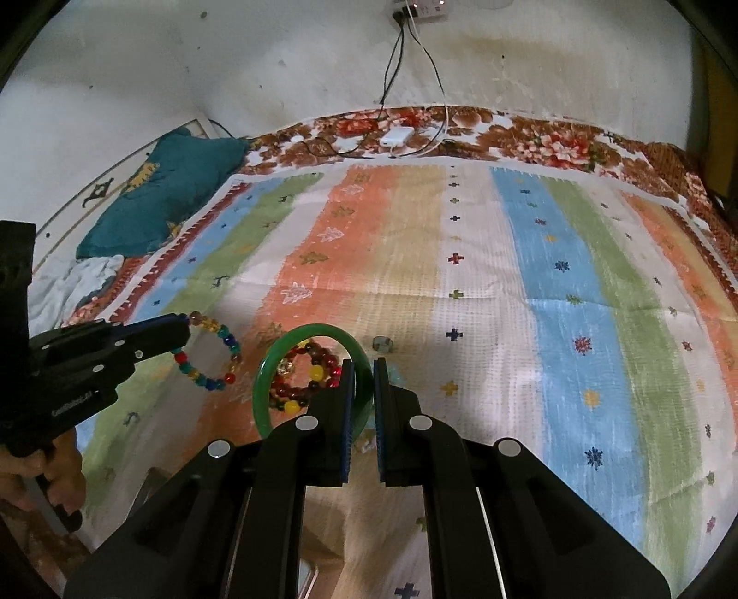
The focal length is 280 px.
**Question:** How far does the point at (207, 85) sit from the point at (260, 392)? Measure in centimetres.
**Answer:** Roughly 133.5 centimetres in a straight line.

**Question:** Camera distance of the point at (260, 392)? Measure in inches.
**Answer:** Somewhere near 4.8 inches.

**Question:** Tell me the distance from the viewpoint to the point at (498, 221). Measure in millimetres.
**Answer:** Close to 391 millimetres.

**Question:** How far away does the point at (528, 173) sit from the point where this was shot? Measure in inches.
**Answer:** Approximately 19.9 inches.

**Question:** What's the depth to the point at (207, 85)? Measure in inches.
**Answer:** I'd say 31.3 inches.

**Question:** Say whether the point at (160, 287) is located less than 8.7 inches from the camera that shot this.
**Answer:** no

